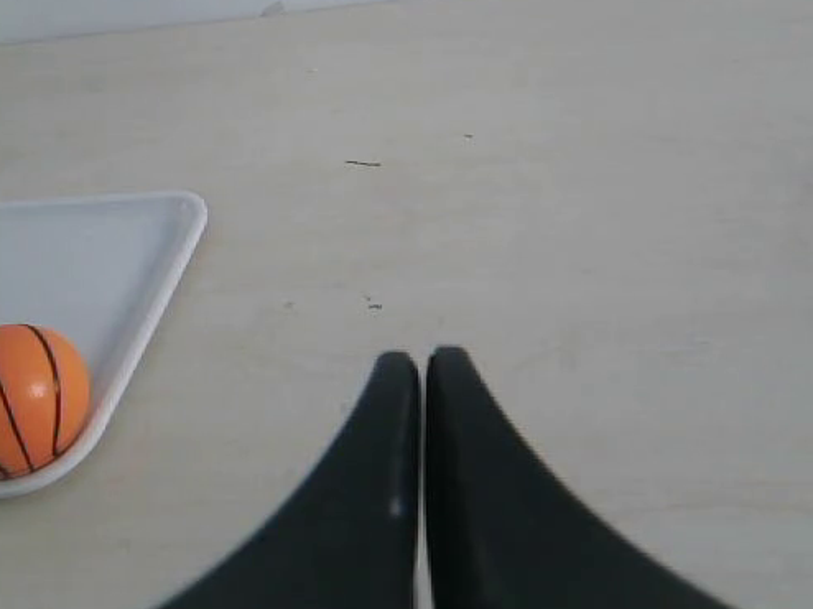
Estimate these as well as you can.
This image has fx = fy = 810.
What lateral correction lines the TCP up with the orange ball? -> In the left-right direction, the orange ball is displaced from the claw by 15.5 centimetres left.
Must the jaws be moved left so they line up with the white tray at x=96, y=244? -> Yes.
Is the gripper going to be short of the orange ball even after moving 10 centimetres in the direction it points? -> Yes.
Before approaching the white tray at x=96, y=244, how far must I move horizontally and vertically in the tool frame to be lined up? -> The sideways and vertical offset from the gripper's axis to the white tray at x=96, y=244 is 17.7 centimetres left and 11.4 centimetres down.
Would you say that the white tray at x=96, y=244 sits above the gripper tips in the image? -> Yes.
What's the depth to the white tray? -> Along the camera's viewing axis, the white tray is 45.4 centimetres out.
